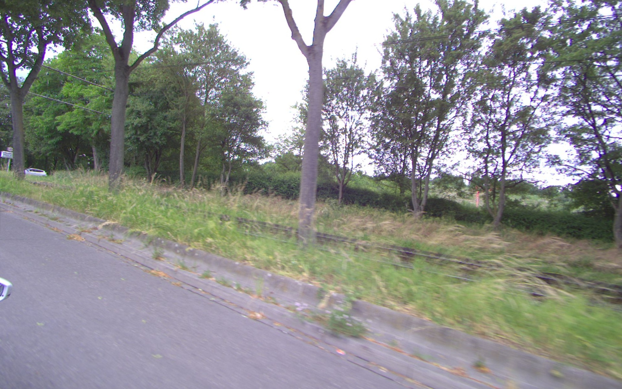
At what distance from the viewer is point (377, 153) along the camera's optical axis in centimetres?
1990

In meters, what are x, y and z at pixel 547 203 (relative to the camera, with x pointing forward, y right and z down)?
(19.94, 14.69, 0.04)

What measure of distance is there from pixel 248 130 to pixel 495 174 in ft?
57.9

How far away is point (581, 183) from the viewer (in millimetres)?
16515

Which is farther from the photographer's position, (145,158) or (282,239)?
(145,158)

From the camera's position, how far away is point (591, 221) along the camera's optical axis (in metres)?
16.0

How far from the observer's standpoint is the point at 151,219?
731 cm

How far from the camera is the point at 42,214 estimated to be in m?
9.59

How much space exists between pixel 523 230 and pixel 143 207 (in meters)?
17.9

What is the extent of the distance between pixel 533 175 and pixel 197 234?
20835 mm

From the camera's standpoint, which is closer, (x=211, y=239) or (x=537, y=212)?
(x=211, y=239)

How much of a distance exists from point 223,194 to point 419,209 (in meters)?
14.7

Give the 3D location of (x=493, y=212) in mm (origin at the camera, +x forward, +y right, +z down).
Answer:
(17083, 9660, 492)

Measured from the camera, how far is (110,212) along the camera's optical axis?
7.80 metres

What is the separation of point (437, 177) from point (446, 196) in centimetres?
220

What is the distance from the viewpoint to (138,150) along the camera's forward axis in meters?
27.5

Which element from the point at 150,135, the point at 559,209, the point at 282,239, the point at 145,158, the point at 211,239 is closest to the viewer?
the point at 211,239

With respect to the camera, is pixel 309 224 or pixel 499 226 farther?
pixel 499 226

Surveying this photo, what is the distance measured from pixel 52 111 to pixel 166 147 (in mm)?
18430

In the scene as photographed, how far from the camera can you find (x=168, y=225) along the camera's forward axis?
6567 mm

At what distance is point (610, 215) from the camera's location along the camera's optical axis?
54.0 ft

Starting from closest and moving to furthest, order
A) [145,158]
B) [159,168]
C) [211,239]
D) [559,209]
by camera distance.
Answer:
1. [211,239]
2. [559,209]
3. [145,158]
4. [159,168]

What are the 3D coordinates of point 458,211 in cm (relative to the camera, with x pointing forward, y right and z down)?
(1949, 890, 49)
